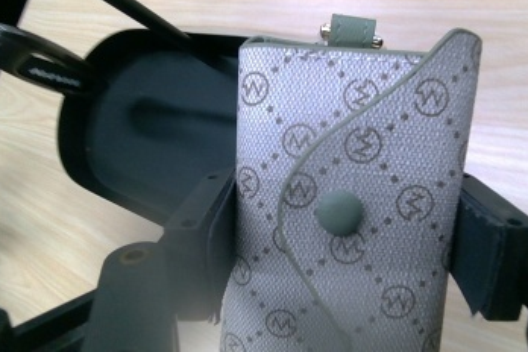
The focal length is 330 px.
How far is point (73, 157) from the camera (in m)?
0.322
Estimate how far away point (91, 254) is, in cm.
31.0
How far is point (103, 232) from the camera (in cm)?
30.9
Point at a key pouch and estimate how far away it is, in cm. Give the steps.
Location: (355, 114)
Endpoints: (237, 183), (457, 197)
Size in pixels = √((457 − 237)² + (197 − 183)²) = 220 px
Real size ≈ 4.7 cm
Depth = focal length × real size / size in pixels = 330 × 4.7 / 220 = 7.0 cm
